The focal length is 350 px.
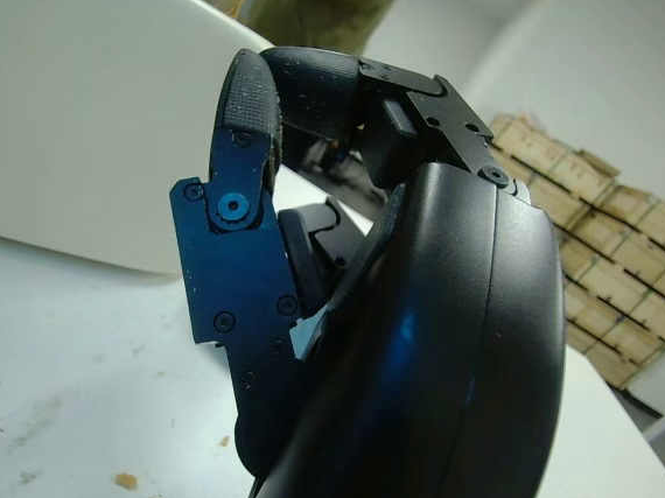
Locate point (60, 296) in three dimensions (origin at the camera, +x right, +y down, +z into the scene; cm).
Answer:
(-14.6, 2.6, 18.1)

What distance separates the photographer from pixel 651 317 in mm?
2432

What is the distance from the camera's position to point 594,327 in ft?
8.38

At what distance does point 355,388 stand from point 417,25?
3422 millimetres

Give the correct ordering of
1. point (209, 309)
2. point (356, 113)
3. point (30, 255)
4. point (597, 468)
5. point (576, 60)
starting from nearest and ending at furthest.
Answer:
point (209, 309) < point (356, 113) < point (30, 255) < point (597, 468) < point (576, 60)

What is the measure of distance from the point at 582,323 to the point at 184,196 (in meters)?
3.13

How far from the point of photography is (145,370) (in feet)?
0.58

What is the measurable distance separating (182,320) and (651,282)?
3.06 metres

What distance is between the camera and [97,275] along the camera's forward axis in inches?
8.11

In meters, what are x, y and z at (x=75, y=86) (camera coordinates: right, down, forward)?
(-0.119, -0.075, 0.155)

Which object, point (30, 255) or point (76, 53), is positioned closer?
point (76, 53)

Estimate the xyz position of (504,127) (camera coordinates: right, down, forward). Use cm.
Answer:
(122.1, -86.3, 255.2)

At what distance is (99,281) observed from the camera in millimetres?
203

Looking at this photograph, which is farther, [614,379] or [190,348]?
[614,379]

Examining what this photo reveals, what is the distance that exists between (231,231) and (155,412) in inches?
5.26

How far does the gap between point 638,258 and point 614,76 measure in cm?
123.7

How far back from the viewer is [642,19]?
232.2 cm

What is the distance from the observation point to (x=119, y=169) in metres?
0.18

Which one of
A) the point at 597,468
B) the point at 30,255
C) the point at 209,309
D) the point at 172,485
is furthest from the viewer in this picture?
the point at 597,468

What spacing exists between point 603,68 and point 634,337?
1858mm

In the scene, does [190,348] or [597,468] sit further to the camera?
[597,468]

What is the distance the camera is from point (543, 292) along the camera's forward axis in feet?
0.21

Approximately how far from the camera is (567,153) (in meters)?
2.47
